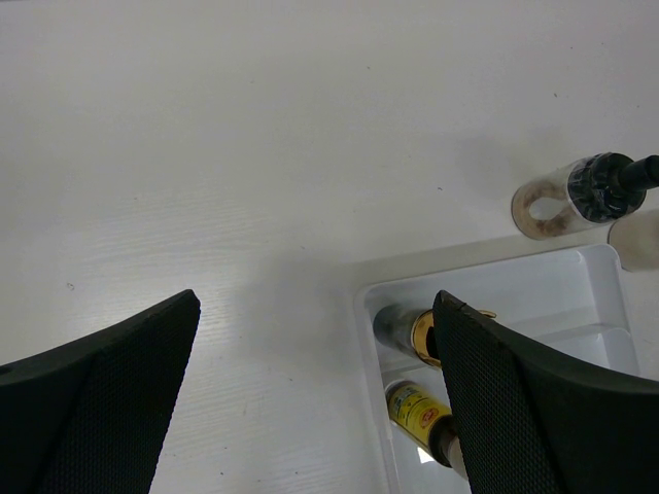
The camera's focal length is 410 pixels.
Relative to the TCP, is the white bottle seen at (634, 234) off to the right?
yes
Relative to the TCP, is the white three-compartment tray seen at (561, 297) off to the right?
yes
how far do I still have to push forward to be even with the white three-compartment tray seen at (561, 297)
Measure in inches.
6.1
